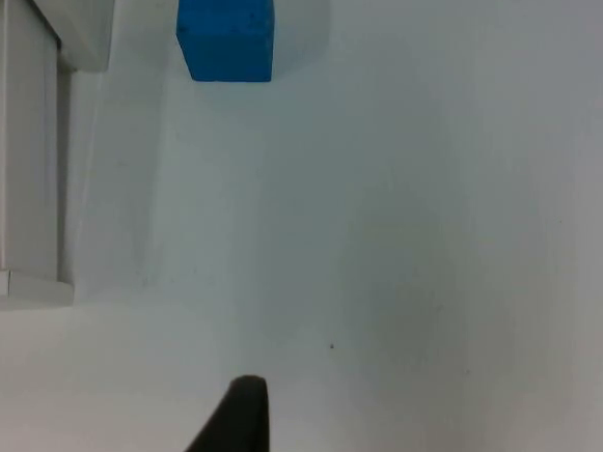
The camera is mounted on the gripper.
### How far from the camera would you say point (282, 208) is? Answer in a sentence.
The camera is separated from point (282, 208) by 15in.

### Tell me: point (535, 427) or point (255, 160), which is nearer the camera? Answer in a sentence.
Looking at point (535, 427) and point (255, 160), what sits nearer the lens is point (535, 427).

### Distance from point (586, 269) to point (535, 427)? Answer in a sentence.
The actual distance between point (535, 427) and point (586, 269) is close to 4in.

